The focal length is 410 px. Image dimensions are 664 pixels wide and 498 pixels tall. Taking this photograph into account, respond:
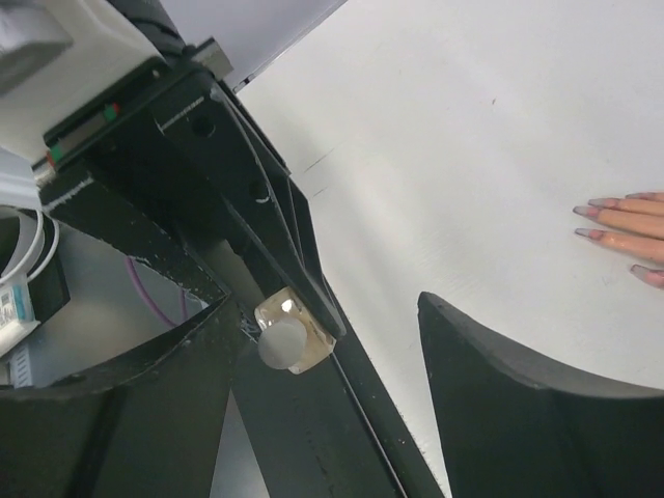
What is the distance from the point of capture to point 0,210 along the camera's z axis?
699 millimetres

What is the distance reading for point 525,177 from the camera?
16.23 inches

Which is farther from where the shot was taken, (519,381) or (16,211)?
(16,211)

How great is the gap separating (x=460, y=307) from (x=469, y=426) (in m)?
0.32

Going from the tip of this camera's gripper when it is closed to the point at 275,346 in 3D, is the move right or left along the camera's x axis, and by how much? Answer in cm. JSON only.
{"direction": "left", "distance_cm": 2.1}

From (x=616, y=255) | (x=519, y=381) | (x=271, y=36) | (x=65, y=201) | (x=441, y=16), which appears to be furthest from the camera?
(x=271, y=36)

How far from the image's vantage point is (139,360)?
0.278 ft

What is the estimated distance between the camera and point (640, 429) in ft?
0.15

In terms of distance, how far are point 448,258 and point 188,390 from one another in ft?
1.19

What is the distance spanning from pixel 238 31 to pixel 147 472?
0.64m

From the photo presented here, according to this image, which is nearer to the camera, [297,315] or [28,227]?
[297,315]

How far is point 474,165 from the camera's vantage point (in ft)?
1.44

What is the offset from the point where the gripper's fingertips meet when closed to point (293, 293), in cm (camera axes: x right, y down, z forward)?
(-1.6, -0.1, 2.4)

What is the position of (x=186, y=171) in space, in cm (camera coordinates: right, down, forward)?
(-5.8, -3.2, 15.9)

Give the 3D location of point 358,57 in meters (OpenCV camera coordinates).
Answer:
(0.034, -0.268, 0.549)

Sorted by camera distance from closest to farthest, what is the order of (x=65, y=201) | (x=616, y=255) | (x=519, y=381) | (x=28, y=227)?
(x=519, y=381)
(x=65, y=201)
(x=616, y=255)
(x=28, y=227)

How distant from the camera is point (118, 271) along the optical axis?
61.7 cm

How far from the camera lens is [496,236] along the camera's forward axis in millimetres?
408

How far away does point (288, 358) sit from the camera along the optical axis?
0.530 ft

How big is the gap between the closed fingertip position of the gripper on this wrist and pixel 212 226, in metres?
0.08

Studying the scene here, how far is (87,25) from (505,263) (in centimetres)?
37.8

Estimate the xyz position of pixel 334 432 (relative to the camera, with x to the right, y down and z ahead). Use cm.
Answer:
(0.1, 18.2, 41.3)

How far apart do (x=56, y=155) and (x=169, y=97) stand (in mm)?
43

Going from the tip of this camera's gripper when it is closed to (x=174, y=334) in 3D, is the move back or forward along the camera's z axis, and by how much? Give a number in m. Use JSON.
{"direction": "back", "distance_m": 0.048}

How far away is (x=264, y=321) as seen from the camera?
6.68 inches

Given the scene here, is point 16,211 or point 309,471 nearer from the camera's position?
point 309,471

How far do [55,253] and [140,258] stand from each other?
66.3cm
